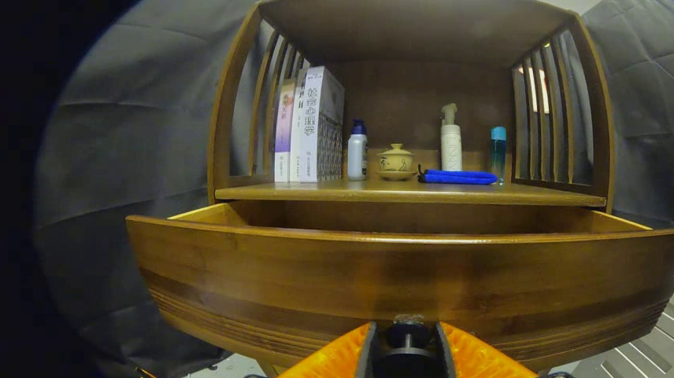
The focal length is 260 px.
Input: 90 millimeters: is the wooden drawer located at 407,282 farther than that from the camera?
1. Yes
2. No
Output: 1
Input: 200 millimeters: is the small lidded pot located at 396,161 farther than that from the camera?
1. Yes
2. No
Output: 1
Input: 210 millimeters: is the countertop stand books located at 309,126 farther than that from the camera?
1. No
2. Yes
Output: 2
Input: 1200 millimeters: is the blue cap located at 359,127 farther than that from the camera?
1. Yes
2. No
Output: 2
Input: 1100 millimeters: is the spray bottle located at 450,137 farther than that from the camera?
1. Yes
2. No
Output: 2
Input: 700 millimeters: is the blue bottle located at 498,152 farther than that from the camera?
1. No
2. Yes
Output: 1
